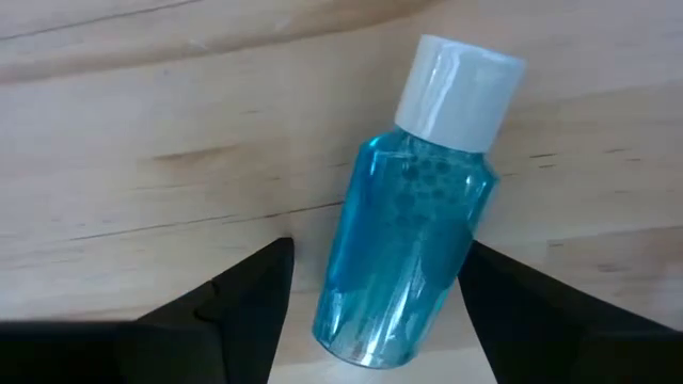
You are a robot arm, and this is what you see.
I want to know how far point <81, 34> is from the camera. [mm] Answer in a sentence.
The depth is 81 millimetres.
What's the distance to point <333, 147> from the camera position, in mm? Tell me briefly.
91 millimetres from the camera.
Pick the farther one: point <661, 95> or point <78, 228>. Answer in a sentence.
Point <78, 228> is further.
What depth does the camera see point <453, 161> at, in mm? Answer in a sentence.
Point <453, 161> sits about 77 millimetres away.
